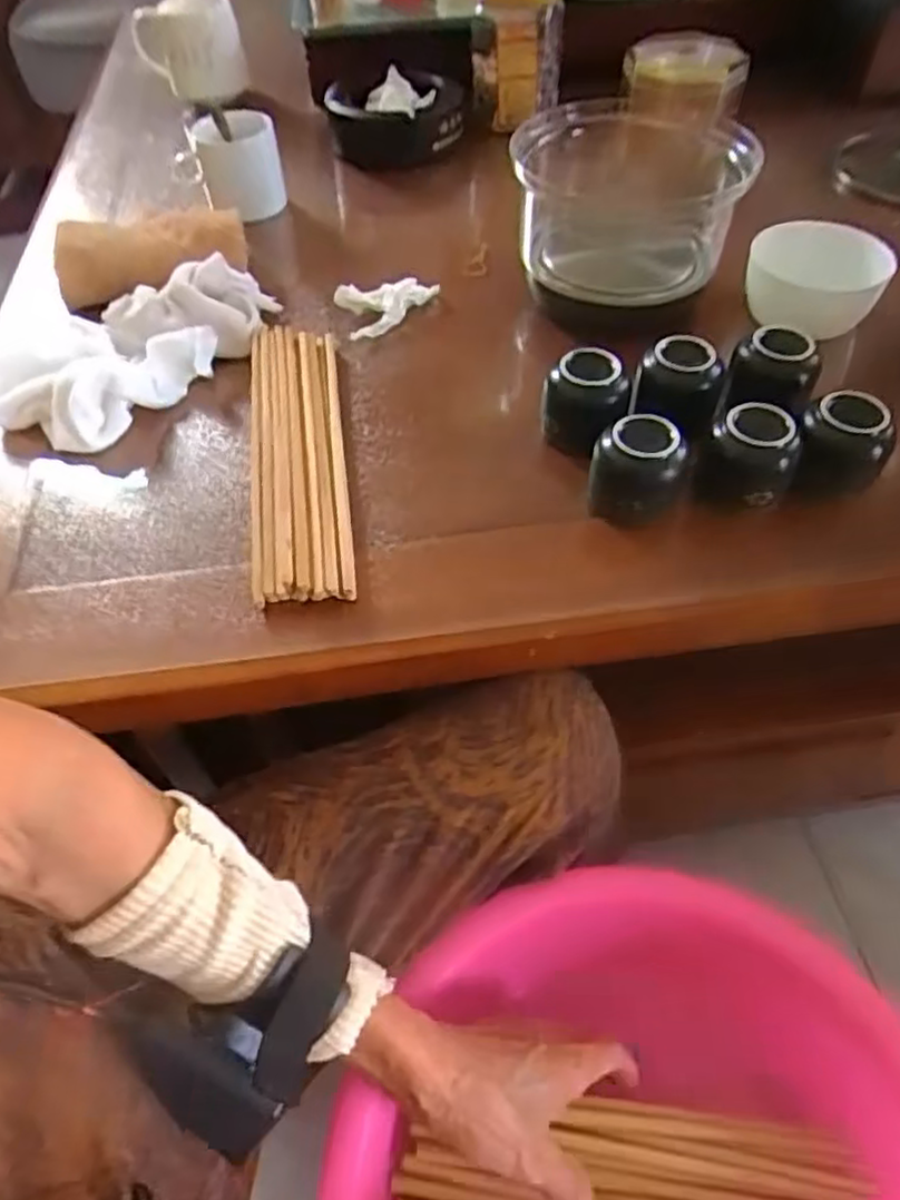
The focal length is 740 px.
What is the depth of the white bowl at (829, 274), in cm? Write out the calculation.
Endpoints: (745, 275), (895, 275)
Physical size ≈ 11.1 cm
Size in pixels = 895 - 745 = 150 px
Distance = focal length · physical size / size in pixels = 740 · 11.1 / 150 = 54.8 cm
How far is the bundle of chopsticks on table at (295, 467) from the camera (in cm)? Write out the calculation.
Endpoints: (299, 330), (303, 602)
Physical size ≈ 17.3 cm
Size in pixels = √((303 - 299)² + (602 - 330)²) = 272 px
Distance = focal length · physical size / size in pixels = 740 · 17.3 / 272 = 47.1 cm
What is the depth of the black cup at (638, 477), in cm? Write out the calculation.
Endpoints: (638, 414), (638, 526)
Physical size ≈ 6.4 cm
Size in pixels = 526 - 414 = 112 px
Distance = focal length · physical size / size in pixels = 740 · 6.4 / 112 = 42.3 cm
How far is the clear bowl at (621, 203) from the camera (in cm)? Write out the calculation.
Endpoints: (510, 163), (763, 163)
Physical size ≈ 18.6 cm
Size in pixels = 763 - 510 = 253 px
Distance = focal length · physical size / size in pixels = 740 · 18.6 / 253 = 54.4 cm
